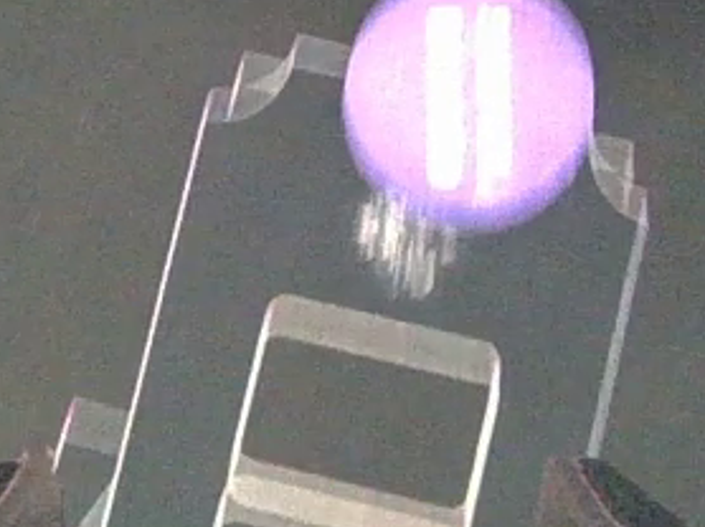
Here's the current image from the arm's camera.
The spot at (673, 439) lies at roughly 19.5 centimetres from the camera.
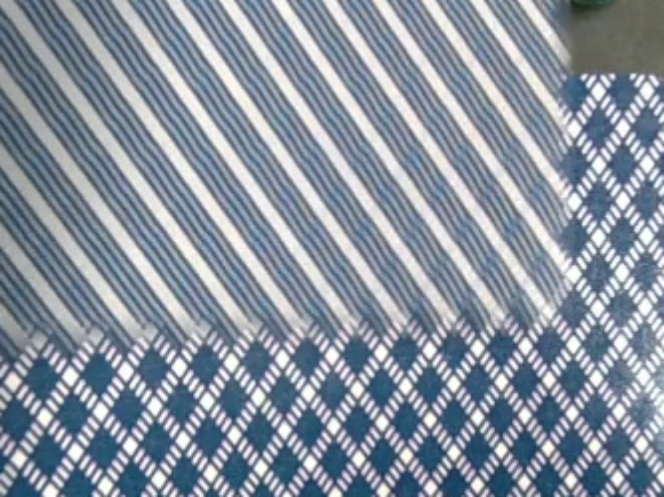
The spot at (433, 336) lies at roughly 6.5 centimetres from the camera.
